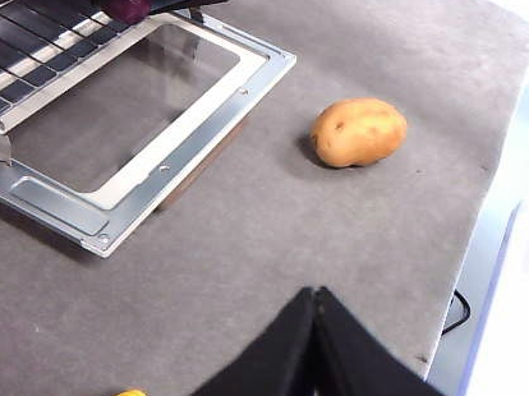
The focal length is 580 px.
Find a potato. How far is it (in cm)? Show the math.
Pixel: (359, 130)
Endpoints: (311, 132), (405, 132)
Apparent span = 405 - 311 = 94 px
True span ≈ 8.9 cm
Depth = focal length * true span / apparent span = 580 * 8.9 / 94 = 54.9 cm
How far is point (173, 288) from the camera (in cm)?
42.8
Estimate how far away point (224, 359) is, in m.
0.402
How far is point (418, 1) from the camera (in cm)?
81.2
